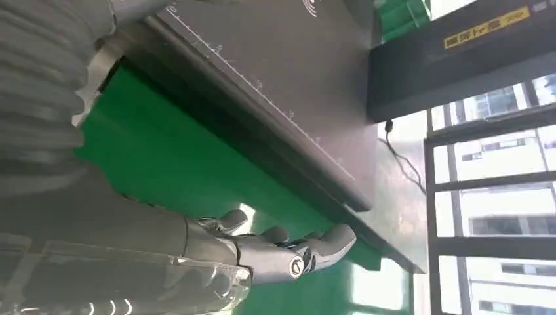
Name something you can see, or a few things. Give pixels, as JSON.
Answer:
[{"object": "mat", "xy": [289, 86]}]

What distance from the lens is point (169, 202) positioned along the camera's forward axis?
27.4 centimetres

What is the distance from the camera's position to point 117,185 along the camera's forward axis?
24.5 cm
